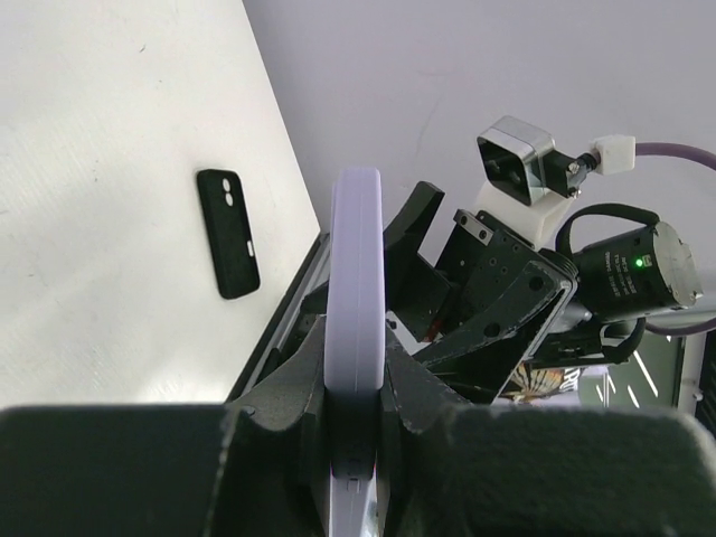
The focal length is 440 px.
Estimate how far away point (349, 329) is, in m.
0.093
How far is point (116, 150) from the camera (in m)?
0.374
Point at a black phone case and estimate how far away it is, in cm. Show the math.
Pixel: (219, 187)
Opposite edges: (216, 171), (241, 296)
Apparent size = sqrt((241 - 216)^2 + (296 - 171)^2) = 127 px
Actual size ≈ 14.8 cm
Distance = focal length * actual size / apparent size = 440 * 14.8 / 127 = 51.3 cm
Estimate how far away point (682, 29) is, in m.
0.595
